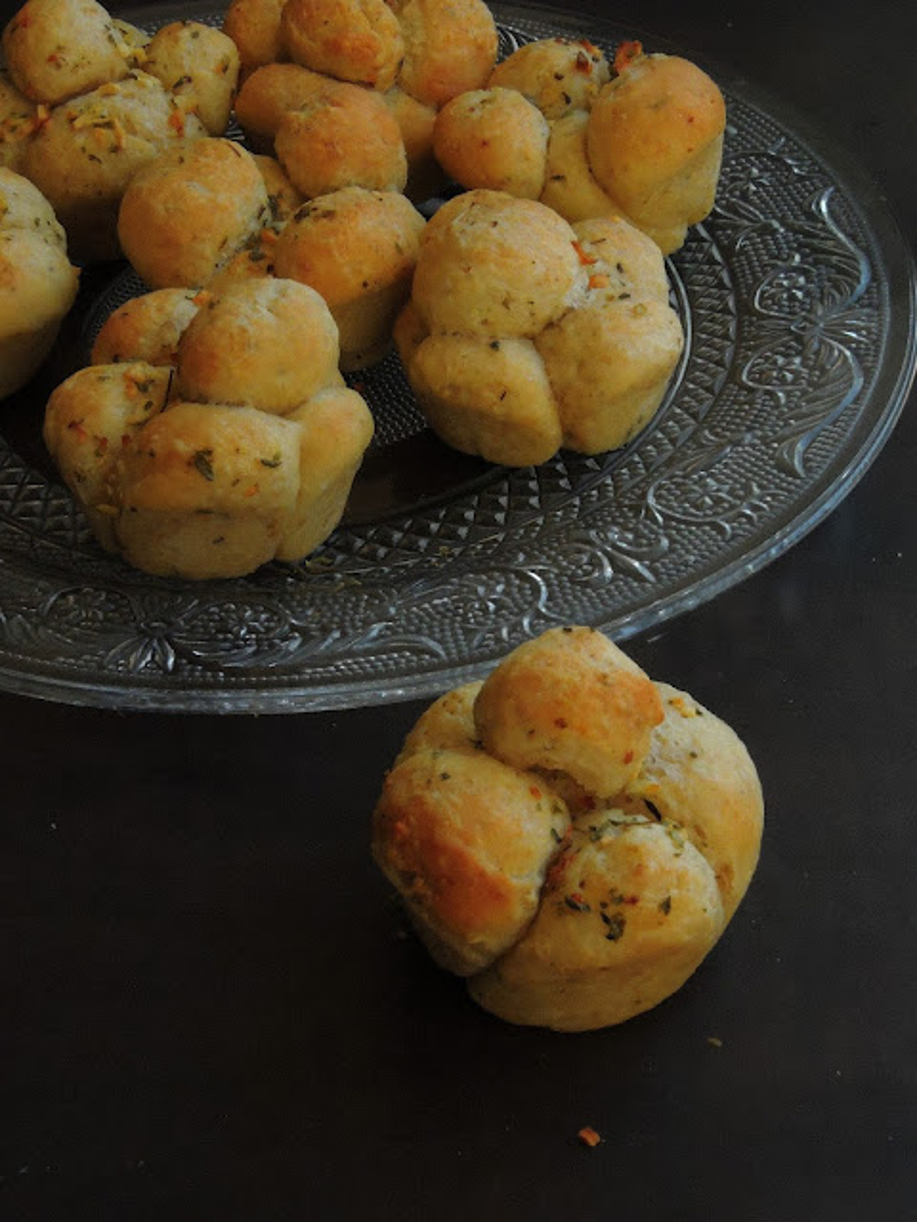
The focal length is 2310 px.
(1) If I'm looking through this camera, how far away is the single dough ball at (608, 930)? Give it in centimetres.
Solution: Around 37.4 centimetres
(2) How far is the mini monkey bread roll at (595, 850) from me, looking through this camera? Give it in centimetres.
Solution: Around 38.2 centimetres
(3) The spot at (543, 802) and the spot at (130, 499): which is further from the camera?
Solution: The spot at (130, 499)
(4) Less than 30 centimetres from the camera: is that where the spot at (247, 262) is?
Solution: No
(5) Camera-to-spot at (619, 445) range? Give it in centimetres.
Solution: Around 50.1 centimetres
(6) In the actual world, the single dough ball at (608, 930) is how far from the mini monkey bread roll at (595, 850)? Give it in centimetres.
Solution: Around 1.5 centimetres
